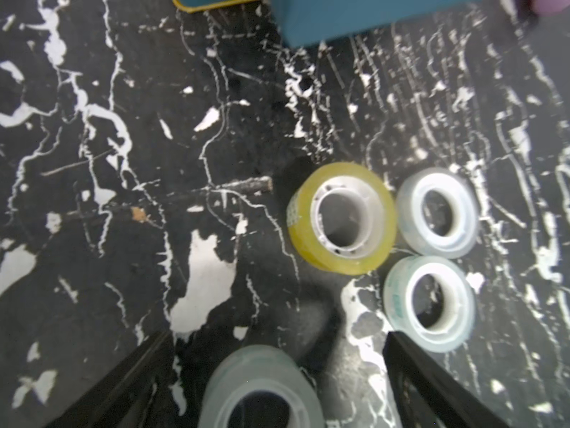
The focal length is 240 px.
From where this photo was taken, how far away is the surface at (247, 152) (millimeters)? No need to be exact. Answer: 119 mm
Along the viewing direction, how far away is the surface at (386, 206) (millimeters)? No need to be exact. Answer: 111 mm
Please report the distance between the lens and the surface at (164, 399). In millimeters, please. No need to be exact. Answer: 96 mm
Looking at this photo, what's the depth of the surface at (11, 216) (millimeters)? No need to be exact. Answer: 95 mm
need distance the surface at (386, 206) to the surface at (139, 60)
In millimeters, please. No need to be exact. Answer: 137 mm
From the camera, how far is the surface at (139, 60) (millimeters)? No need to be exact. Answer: 115 mm
